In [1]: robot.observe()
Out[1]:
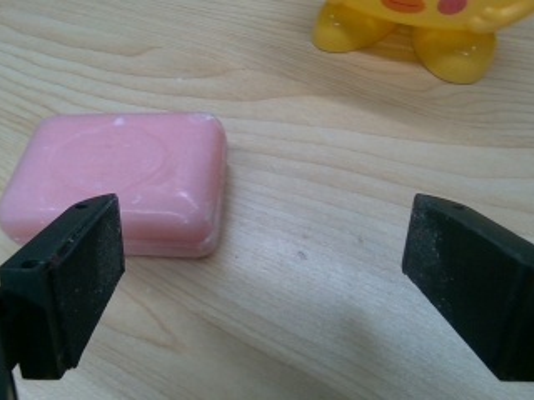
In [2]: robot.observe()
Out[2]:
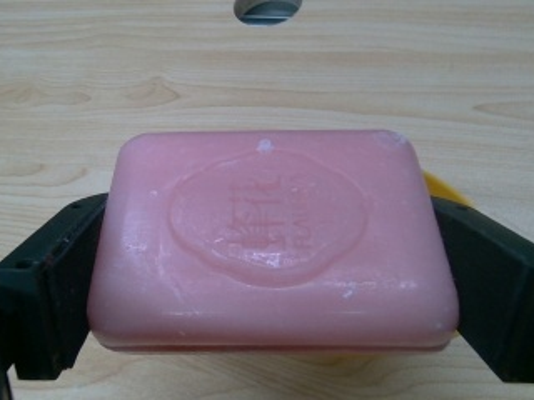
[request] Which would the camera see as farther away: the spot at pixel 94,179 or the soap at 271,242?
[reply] The spot at pixel 94,179.
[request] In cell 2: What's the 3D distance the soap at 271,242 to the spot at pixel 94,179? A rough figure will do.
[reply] 18 cm.
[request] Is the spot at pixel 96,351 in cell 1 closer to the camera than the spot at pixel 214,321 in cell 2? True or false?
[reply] False.
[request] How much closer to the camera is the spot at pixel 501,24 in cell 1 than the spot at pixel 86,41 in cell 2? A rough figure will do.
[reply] 12 cm.
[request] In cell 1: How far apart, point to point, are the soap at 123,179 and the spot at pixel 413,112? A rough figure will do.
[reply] 13 cm.
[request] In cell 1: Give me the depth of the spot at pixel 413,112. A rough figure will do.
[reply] 17 cm.
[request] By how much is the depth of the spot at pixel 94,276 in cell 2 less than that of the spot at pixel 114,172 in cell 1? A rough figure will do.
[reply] 5 cm.
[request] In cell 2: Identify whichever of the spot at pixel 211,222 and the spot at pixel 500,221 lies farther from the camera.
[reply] The spot at pixel 500,221.
